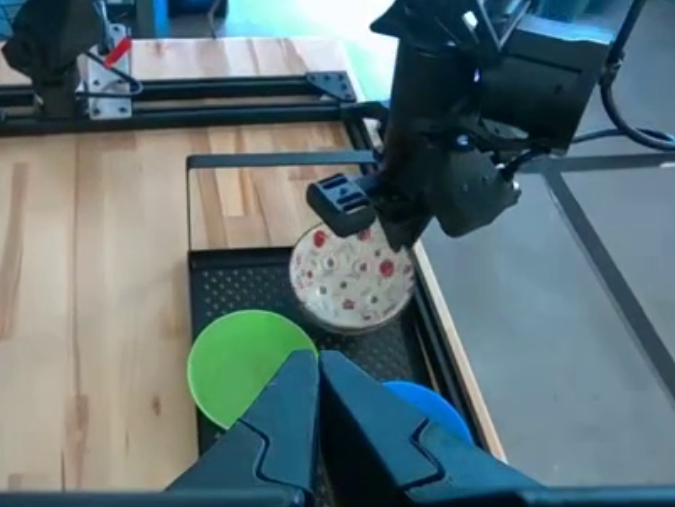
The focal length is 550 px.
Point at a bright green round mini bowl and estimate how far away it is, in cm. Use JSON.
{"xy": [251, 339], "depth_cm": 53.5}
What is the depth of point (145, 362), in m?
0.53
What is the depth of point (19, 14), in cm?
56.9
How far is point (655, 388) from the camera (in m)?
1.55
